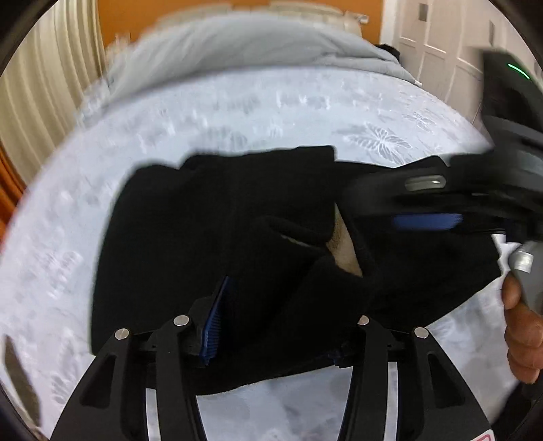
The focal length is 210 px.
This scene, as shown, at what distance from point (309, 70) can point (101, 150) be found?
0.78 m

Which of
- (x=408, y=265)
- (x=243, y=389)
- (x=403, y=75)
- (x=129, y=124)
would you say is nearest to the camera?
(x=243, y=389)

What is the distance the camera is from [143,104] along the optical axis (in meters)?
0.50

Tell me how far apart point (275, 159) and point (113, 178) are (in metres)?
0.27

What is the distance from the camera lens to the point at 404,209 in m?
0.09

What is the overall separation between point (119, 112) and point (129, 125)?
8.33 inches

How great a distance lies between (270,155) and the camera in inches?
9.80

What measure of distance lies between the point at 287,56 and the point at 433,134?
2.068 feet

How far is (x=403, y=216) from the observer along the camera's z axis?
87 millimetres

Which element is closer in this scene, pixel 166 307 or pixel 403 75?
pixel 166 307

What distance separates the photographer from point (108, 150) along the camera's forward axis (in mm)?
334

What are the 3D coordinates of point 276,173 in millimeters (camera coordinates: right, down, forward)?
(4, -61, 229)

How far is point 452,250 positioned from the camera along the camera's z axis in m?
0.18

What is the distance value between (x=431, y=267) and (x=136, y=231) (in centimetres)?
30.9

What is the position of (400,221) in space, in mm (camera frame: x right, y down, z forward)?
(62, -4, 89)

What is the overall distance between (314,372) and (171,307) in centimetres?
12.5

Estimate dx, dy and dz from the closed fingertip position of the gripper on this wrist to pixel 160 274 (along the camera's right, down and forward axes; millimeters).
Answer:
(-99, 7, 36)

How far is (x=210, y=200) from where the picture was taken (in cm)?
21.1

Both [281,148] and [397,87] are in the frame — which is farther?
[397,87]

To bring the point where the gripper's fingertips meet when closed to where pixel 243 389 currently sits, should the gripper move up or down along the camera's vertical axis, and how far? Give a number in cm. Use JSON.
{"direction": "down", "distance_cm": 8.8}

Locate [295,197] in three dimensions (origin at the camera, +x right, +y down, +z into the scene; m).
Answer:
(0.024, -0.031, 0.209)

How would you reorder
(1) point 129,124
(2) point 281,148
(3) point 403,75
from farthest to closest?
(3) point 403,75 > (1) point 129,124 > (2) point 281,148

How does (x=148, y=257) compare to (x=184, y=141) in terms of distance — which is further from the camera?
(x=184, y=141)

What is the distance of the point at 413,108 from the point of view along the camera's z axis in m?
0.49

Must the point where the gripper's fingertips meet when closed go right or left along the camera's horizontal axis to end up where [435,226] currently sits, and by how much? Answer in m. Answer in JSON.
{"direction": "right", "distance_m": 0.078}

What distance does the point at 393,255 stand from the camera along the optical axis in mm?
179

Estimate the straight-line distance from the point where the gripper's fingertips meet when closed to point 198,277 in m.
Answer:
0.07
